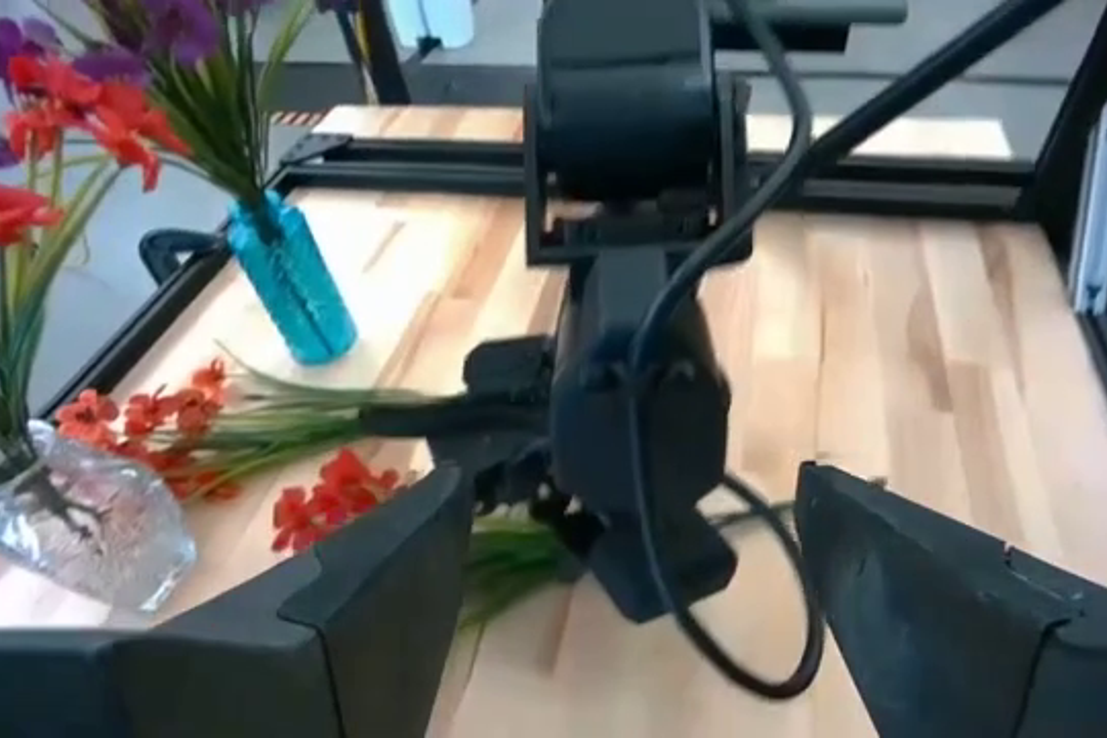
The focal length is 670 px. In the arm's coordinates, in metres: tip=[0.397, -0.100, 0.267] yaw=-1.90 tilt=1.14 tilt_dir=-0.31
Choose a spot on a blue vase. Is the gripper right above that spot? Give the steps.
Blue vase: pixel (269, 236)
Where the gripper would land: below the image
Gap right in the image: about -0.229 m
Gap up in the image: about 0.322 m
Image right, in the arm's axes = (cos(yaw), sin(yaw)) = (cos(-1.90), sin(-1.90)) = (-0.323, -0.946)
Image up, in the arm's axes = (-sin(yaw), cos(yaw)) = (0.946, -0.323)
Move = gap right * image right + gap up * image up = -0.229 * (-0.323, -0.946) + 0.322 * (0.946, -0.323) = (0.379, 0.113) m
New position = tip + move = (0.397, -0.100) + (0.379, 0.113) = (0.776, 0.013) m
Distance to move = sqrt(0.379^2 + 0.113^2) = 0.395 m
Lined up (within 0.02 m)? 0.395 >= 0.02, so no
